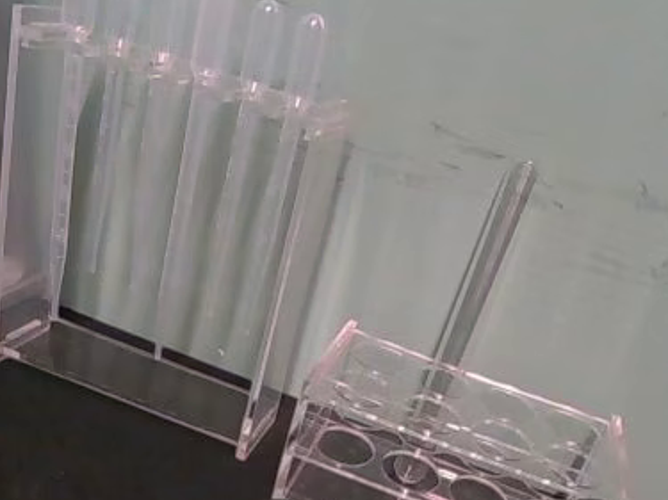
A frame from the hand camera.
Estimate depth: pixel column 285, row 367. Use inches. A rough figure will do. Close to 16 in.
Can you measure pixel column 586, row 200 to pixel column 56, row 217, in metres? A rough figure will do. Straight line: 0.27 m.
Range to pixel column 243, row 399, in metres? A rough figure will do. It's 0.41 m away.
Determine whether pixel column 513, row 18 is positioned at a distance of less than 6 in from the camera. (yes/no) No
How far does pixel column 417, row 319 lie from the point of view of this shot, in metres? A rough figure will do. Its depth is about 0.39 m.
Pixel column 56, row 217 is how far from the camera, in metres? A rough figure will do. It's about 0.38 m away.
